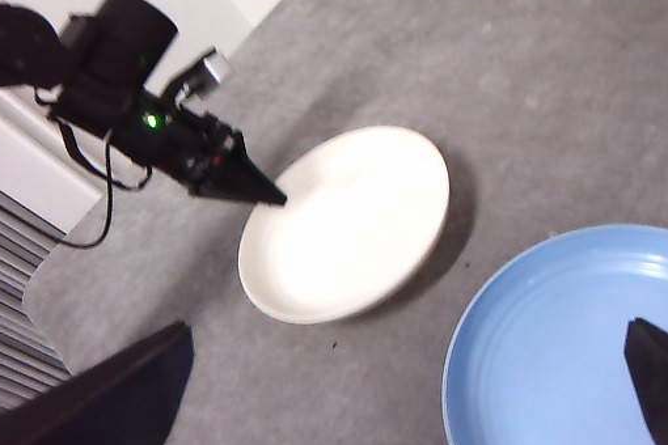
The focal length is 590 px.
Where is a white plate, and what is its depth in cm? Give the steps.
Position in the image: (324, 257)
Opposite edges: (261, 309), (429, 142)
Apparent span = √((429 - 261)² + (309 - 142)²) = 237 px
Actual span ≈ 19.2 cm
Distance = focal length · actual span / apparent span = 590 · 19.2 / 237 = 47.8 cm
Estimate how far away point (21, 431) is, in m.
0.080
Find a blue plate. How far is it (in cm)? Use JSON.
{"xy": [548, 435], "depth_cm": 34.4}
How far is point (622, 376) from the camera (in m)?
0.345
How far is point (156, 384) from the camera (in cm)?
10.7
